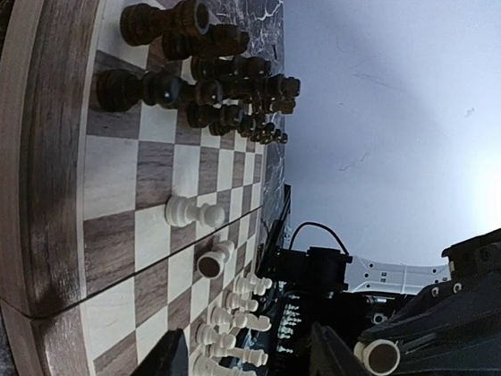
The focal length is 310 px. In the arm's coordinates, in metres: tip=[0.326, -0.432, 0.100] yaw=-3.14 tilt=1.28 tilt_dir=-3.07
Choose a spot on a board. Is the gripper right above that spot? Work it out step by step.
Board: pixel (117, 282)
Spot straight below the gripper: (108, 302)
Gap right in the image ≈ 0.008 m
Gap up in the image ≈ 0.005 m
Image right, in the arm's axes = (cos(yaw), sin(yaw)) = (cos(-3.14), sin(-3.14)) = (-1.000, -0.002)
Image up, in the arm's axes = (-sin(yaw), cos(yaw)) = (0.002, -1.000)
Move = gap right × image right + gap up × image up = 0.008 × (-1.000, -0.002) + 0.005 × (0.002, -1.000) = (-0.008, -0.005) m
Target = tip + move = (0.326, -0.432) + (-0.008, -0.005) = (0.318, -0.437) m
Length of the move = √((-0.008)² + (-0.005)²) = 0.009 m
Lined up (within 0.02 m)? 0.009 < 0.02, so yes
